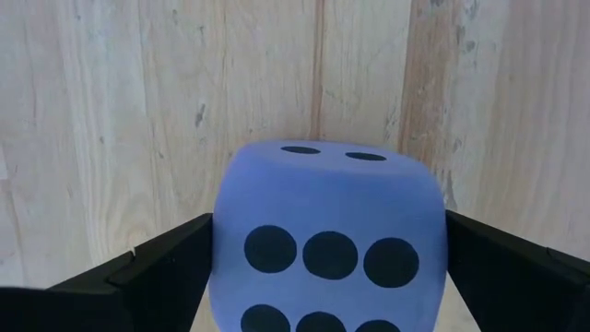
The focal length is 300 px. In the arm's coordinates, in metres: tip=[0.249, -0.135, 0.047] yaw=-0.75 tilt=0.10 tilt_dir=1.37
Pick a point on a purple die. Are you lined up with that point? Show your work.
Purple die: pixel (328, 241)
Spot straight below the gripper: (325, 221)
Error right in the image ≈ 0.001 m
Error up in the image ≈ 0.002 m
Image right, in the arm's axes = (cos(yaw), sin(yaw)) = (cos(-0.75), sin(-0.75)) = (0.732, -0.682)
Image up, in the arm's axes = (-sin(yaw), cos(yaw)) = (0.682, 0.732)
Move = error right · image right + error up · image up = 0.001 · (0.732, -0.682) + 0.002 · (0.682, 0.732) = (0.002, 0.001) m
Target = tip + move = (0.249, -0.135) + (0.002, 0.001) = (0.251, -0.134) m
Distance to move = √(0.002² + 0.001²) = 0.002 m
Lined up (within 0.02 m)? 0.002 < 0.02, so yes
